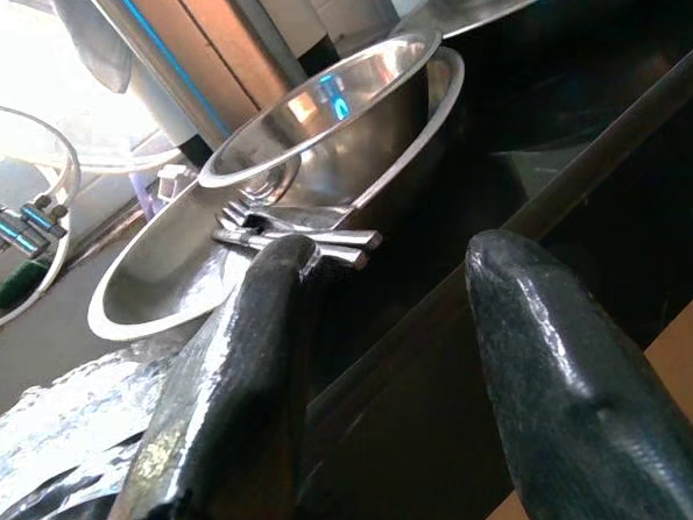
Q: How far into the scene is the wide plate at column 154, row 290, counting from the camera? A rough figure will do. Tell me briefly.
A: About 9 inches.
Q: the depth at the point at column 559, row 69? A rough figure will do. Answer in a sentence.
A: It's 8 inches away.
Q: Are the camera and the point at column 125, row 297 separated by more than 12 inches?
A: no
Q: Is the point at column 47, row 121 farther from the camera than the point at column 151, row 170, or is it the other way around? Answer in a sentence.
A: I'd go with the point at column 151, row 170.
